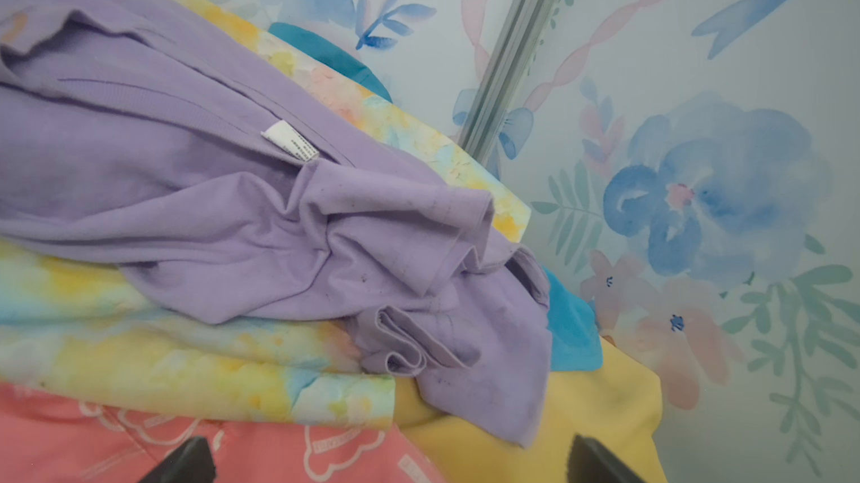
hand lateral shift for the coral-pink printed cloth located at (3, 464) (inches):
5 to the left
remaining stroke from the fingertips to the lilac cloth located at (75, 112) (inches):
4
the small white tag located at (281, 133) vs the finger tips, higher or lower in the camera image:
higher
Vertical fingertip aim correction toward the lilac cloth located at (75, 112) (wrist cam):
up
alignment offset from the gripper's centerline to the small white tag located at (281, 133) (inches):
2 to the left / 2 up
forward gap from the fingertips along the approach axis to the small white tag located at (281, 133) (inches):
6
